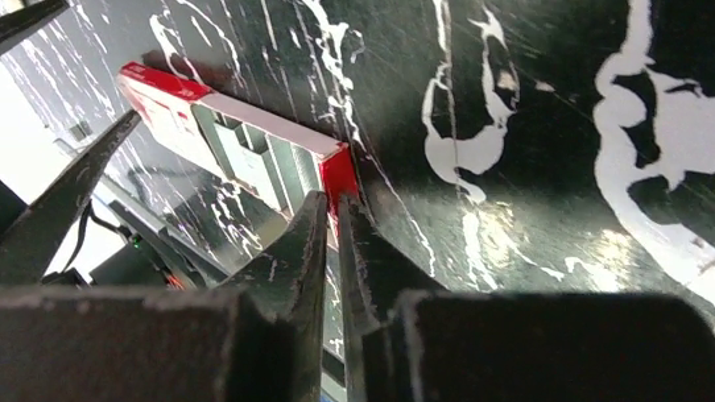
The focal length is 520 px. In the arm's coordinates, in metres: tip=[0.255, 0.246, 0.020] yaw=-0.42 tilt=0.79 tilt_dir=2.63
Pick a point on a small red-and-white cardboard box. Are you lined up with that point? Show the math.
Small red-and-white cardboard box: at (275, 157)
Where the gripper would land if lowered straight down: (334, 204)
Offset right in the image ≈ -0.027 m
Offset up in the image ≈ -0.001 m
Image right, in the arm's axes = (cos(yaw), sin(yaw)) = (cos(-0.42), sin(-0.42)) = (0.913, -0.408)
Image up, in the arm's axes = (-sin(yaw), cos(yaw)) = (0.408, 0.913)
Move = offset right × image right + offset up × image up = -0.027 × (0.913, -0.408) + (-0.001) × (0.408, 0.913) = (-0.025, 0.010) m
Target = tip + move = (0.255, 0.246) + (-0.025, 0.010) = (0.230, 0.256) m
Distance to move = √((-0.025)² + 0.010²) = 0.027 m
Lined up (within 0.02 m)? 0.027 ≥ 0.02, so no
